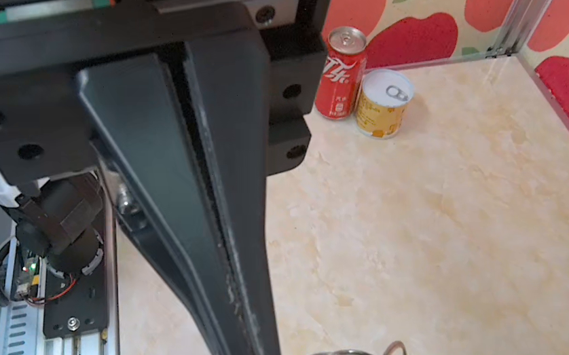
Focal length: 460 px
The depth of the spot at (330, 219) is 62 cm.
The spot at (460, 341) and the spot at (93, 48) are 54 cm apart.
In the depth comparison of the spot at (528, 195) and the spot at (460, 341), the closer one is the spot at (460, 341).
Of the spot at (491, 100) and the spot at (93, 48), the one nearer the lens is the spot at (93, 48).
Of the two, the spot at (565, 89) and the spot at (49, 271), the one nearest the camera is the spot at (49, 271).
